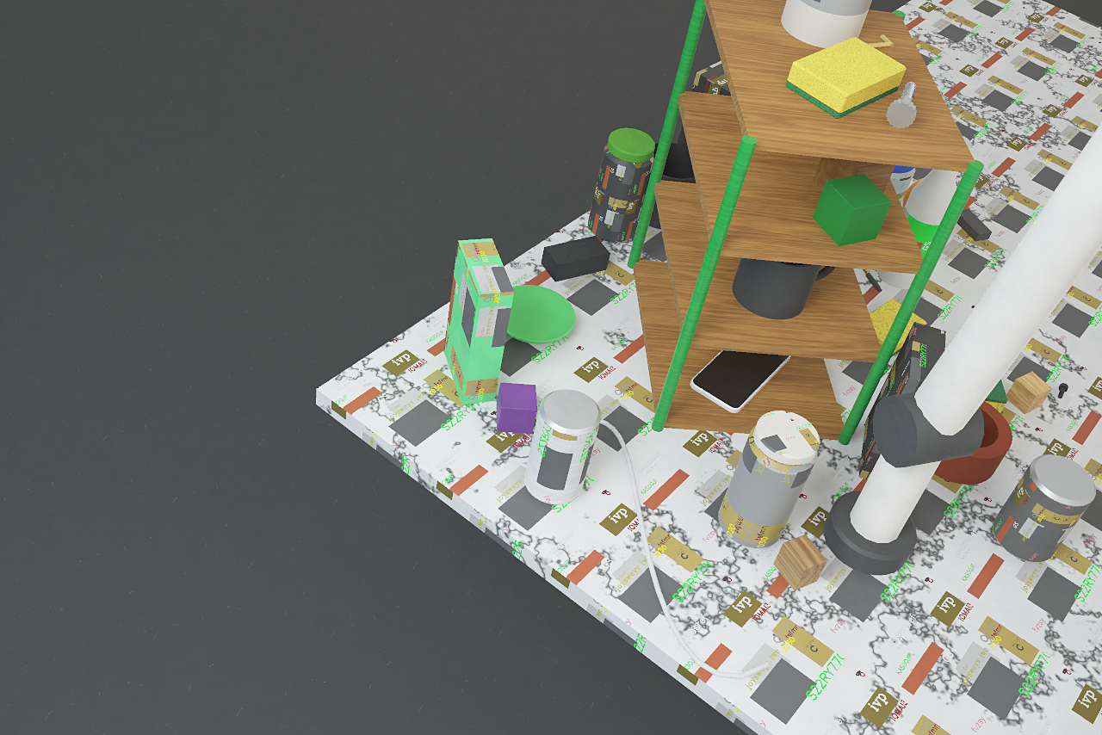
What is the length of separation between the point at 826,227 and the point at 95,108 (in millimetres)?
2045

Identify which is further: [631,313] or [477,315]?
[631,313]

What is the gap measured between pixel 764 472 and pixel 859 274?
57.8cm

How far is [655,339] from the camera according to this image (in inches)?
61.09

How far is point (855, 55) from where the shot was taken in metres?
1.268

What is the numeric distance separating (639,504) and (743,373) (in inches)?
10.18

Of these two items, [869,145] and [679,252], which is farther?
[679,252]

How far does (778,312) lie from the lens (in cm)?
140.0

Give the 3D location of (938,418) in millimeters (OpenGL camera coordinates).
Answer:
(379, -50, -1194)

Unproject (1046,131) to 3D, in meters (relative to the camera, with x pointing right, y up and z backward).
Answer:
(0.860, 0.410, -2.120)

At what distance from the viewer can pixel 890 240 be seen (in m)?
1.324

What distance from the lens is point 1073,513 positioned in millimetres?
1331

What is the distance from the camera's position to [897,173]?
5.615 feet

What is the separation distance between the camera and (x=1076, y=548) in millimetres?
1423

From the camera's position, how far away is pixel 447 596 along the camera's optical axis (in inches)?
78.52

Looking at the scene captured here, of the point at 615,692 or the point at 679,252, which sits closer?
the point at 679,252

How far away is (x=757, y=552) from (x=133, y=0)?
2.508 meters

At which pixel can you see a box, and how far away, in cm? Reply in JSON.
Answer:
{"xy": [477, 320], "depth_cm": 134.0}
